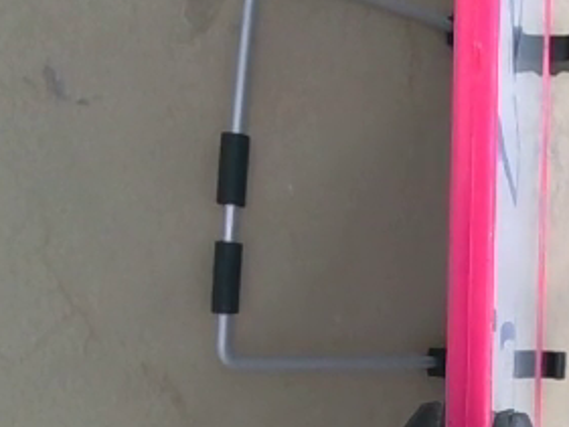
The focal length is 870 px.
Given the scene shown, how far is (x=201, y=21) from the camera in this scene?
34.0cm

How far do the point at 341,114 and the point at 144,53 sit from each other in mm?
81

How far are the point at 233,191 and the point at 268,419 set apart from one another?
8.9cm

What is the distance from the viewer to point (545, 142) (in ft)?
1.40

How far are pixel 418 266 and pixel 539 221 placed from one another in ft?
0.26

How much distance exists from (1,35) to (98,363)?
4.31 inches

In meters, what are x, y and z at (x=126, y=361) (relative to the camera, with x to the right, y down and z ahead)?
(-0.052, 0.052, 0.324)

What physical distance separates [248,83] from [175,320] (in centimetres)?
9.3

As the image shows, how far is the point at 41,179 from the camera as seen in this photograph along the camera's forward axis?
0.31 metres

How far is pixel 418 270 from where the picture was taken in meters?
0.39

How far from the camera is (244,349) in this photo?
345 millimetres

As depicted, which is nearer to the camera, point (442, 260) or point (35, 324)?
point (35, 324)

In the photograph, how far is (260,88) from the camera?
1.151 feet

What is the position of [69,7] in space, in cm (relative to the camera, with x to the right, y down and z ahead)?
(-6.7, -6.7, 31.9)

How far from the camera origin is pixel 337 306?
0.36 meters

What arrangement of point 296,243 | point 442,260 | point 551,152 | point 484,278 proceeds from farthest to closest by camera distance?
point 551,152
point 442,260
point 296,243
point 484,278

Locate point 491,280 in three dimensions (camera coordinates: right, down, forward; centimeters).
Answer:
(2.7, 0.9, 11.2)

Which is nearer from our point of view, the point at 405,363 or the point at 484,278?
the point at 484,278

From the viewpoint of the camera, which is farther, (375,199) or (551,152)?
(551,152)

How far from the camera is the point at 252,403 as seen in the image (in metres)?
0.34

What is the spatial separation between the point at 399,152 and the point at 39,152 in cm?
14.3

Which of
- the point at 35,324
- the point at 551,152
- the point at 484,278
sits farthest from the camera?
the point at 551,152

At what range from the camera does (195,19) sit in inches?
13.36
